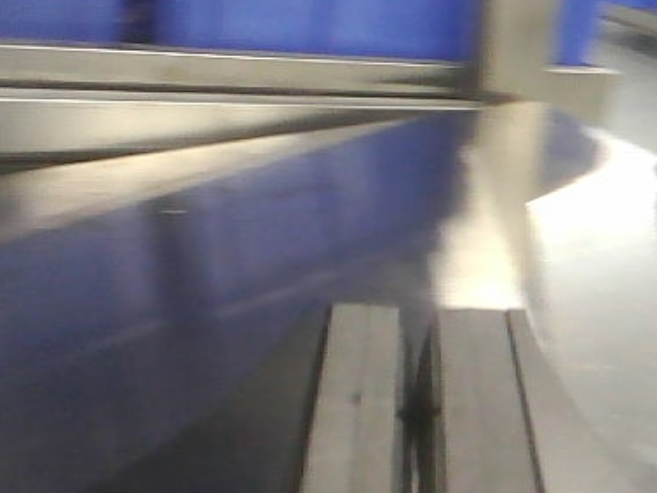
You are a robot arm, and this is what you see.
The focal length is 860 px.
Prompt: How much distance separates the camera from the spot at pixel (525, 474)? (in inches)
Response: 3.1

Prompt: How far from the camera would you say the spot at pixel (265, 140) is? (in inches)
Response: 26.1

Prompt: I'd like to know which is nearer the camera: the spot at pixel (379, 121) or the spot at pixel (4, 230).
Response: spot at pixel (4, 230)

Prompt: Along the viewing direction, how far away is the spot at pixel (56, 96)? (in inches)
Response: 23.9

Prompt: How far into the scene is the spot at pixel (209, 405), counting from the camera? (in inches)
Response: 14.0

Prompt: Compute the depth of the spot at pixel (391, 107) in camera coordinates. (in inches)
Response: 28.4

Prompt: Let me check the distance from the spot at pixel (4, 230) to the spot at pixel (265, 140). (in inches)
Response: 8.7

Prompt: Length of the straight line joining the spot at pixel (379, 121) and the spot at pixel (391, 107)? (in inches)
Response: 0.9

